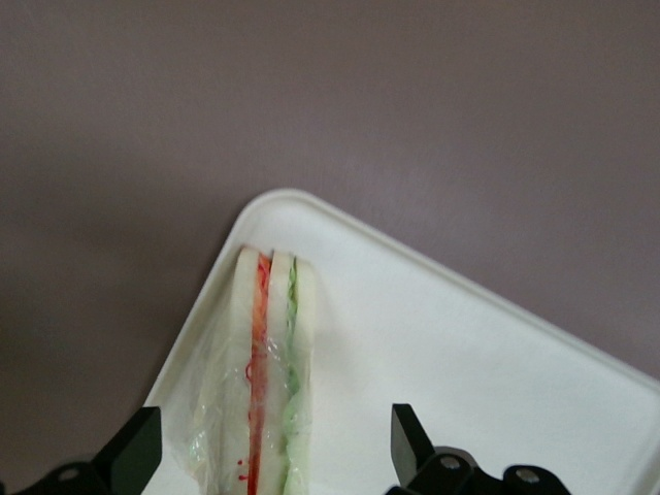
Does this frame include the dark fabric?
nope
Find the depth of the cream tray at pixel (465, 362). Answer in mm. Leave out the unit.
281
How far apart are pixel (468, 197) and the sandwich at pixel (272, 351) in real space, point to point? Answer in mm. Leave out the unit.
163
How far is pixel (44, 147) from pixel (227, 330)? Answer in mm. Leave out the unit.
151
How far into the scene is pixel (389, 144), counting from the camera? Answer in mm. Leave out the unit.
259
